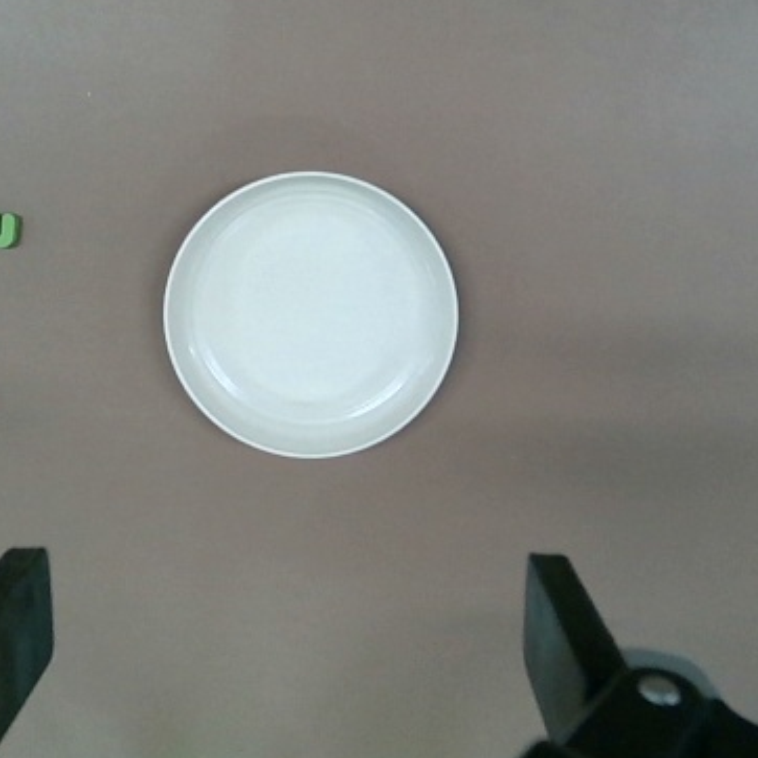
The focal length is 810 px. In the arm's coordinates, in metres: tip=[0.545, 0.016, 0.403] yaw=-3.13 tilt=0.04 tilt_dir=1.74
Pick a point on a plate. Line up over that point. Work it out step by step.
Plate: at (313, 306)
Spot straight below the gripper: (323, 272)
Error right in the picture ≈ -0.008 m
Error up in the picture ≈ -0.024 m
Picture right, in the arm's axes = (cos(yaw), sin(yaw)) = (cos(-3.13), sin(-3.13)) = (-1.000, -0.012)
Picture up, in the arm's axes = (-sin(yaw), cos(yaw)) = (0.012, -1.000)
Move = error right × picture right + error up × picture up = -0.008 × (-1.000, -0.012) + (-0.024) × (0.012, -1.000) = (0.008, 0.024) m
New position = tip + move = (0.545, 0.016) + (0.008, 0.024) = (0.553, 0.040) m
Length of the move = √(0.008² + 0.024²) = 0.025 m
Lined up already (within 0.02 m)? 0.025 ≥ 0.02, so no
